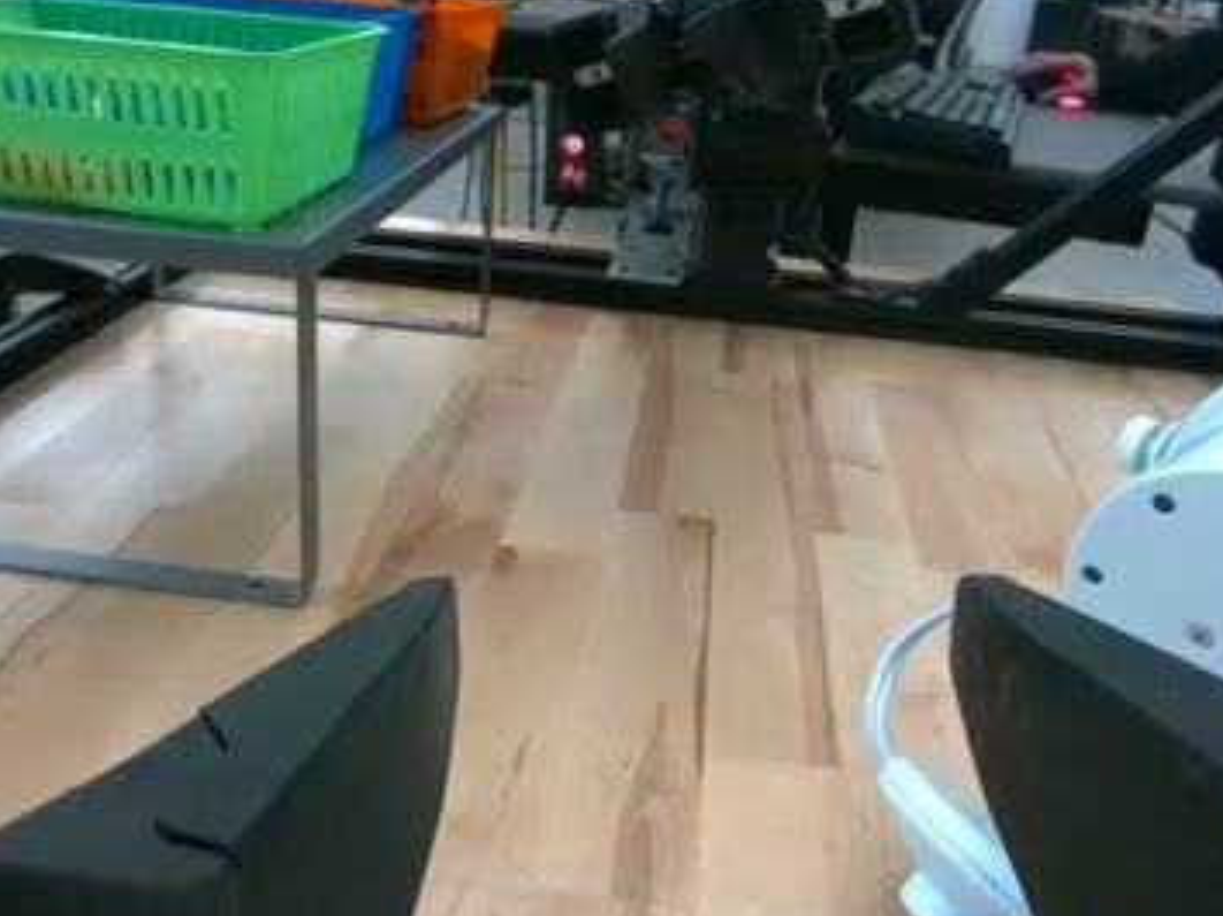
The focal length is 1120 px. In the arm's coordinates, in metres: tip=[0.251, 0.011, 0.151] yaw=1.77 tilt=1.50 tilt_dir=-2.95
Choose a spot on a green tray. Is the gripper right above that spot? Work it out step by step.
Green tray: pixel (153, 112)
Where the gripper would land: below the picture
Gap right in the picture ≈ -0.149 m
Gap up in the picture ≈ 0.254 m
Picture right, in the arm's axes = (cos(yaw), sin(yaw)) = (cos(1.77), sin(1.77)) = (-0.198, 0.980)
Picture up, in the arm's axes = (-sin(yaw), cos(yaw)) = (-0.980, -0.198)
Move = gap right * picture right + gap up * picture up = -0.149 * (-0.198, 0.980) + 0.254 * (-0.980, -0.198) = (-0.219, -0.196) m
Target = tip + move = (0.251, 0.011) + (-0.219, -0.196) = (0.032, -0.185) m
Length of the move = sqrt((-0.219)^2 + (-0.196)^2) = 0.294 m
Lined up (within 0.02 m)? 0.294 >= 0.02, so no
